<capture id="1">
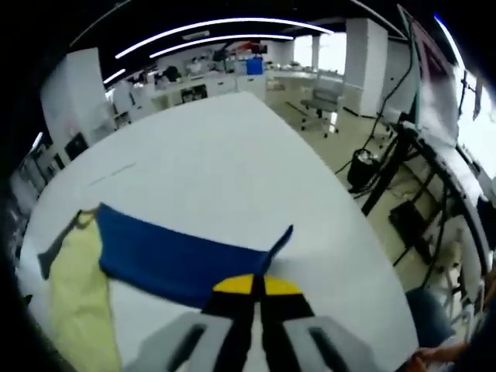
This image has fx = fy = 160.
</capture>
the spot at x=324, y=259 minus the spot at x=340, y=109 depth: -163.8 centimetres
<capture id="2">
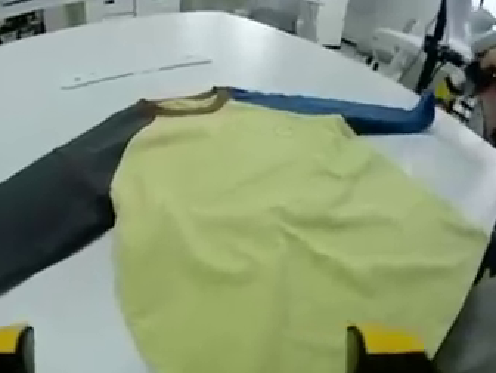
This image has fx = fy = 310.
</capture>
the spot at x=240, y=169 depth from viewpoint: 32.0 centimetres
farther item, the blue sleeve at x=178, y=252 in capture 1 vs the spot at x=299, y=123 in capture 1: the spot at x=299, y=123 in capture 1
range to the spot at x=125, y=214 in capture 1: 24.5 centimetres
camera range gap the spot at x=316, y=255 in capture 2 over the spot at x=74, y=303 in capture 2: 7.0 centimetres
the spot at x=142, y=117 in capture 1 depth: 168.5 centimetres
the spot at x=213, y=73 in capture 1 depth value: 397.2 centimetres
